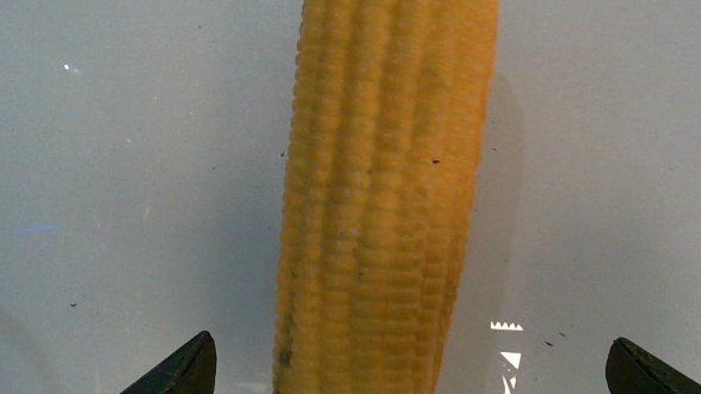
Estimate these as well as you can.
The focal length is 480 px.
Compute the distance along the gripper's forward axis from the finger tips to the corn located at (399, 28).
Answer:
around 2.9 cm
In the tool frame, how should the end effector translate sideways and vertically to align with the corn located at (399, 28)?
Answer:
0.2 cm to the left and 6.0 cm up
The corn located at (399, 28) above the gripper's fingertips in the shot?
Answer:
yes
